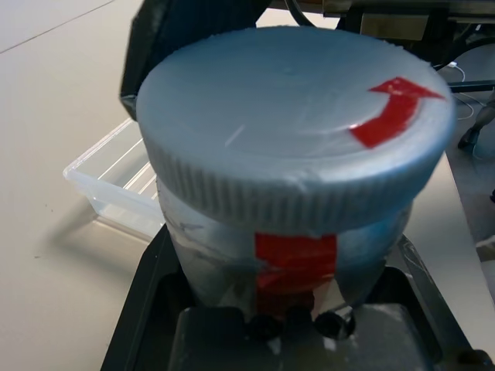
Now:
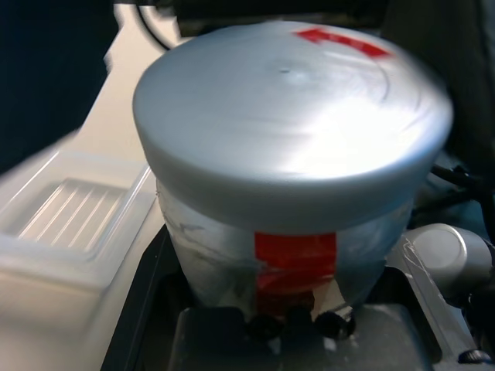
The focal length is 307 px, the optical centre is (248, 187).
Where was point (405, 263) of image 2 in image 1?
on the gripper
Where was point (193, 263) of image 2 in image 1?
on the gripper
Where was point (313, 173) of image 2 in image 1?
moved
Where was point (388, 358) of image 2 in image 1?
on the gripper
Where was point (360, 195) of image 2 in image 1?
on the gripper
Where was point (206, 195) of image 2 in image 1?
on the gripper
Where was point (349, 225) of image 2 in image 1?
on the gripper
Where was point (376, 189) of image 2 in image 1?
on the gripper
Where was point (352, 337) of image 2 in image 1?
on the gripper
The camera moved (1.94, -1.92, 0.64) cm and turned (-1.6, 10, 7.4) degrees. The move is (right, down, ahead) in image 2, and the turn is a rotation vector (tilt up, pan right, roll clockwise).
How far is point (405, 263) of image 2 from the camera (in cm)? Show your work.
Match in image 1: it moves with the camera, so can't triangulate
Depth by eye ≈ 8.0 cm
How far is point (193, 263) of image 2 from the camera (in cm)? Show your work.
Match in image 1: it moves with the camera, so can't triangulate
Depth by eye ≈ 7.3 cm
